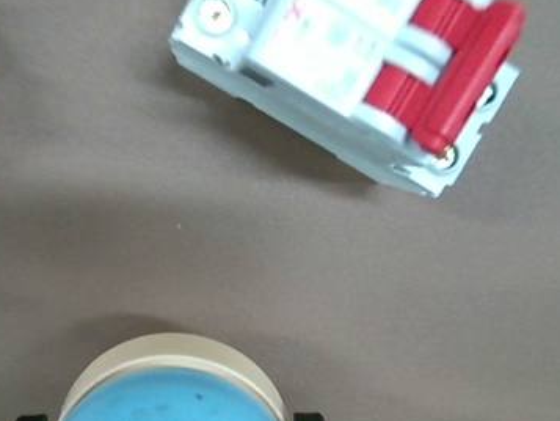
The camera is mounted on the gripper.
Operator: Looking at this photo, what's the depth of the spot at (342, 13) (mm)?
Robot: 121
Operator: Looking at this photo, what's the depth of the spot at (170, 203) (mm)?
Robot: 183
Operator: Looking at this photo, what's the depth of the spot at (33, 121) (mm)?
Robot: 173
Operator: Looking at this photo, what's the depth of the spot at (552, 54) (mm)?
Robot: 200
